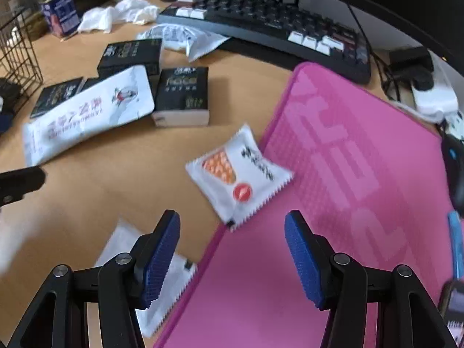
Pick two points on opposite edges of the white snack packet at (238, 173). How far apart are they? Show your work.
Physical size ≈ 4.8 cm
Edges: (208, 198), (261, 155)
Apparent size = √((261 - 208)² + (198 - 155)²) = 68 px
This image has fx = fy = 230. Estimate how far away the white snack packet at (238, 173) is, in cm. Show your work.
Depth = focal length · physical size / apparent size = 230 · 4.8 / 68 = 16.2 cm
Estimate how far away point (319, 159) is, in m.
0.181
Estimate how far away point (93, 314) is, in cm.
10.7
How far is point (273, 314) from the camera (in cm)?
11.9
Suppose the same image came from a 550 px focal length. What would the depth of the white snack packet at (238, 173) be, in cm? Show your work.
Depth = focal length · physical size / apparent size = 550 · 4.8 / 68 = 38.8 cm
